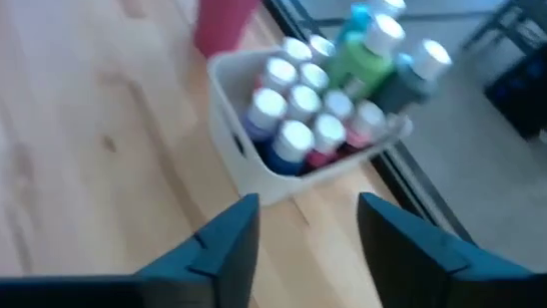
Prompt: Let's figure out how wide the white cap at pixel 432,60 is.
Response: ~3.2 centimetres

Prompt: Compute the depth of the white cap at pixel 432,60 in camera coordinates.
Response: ~28.0 centimetres

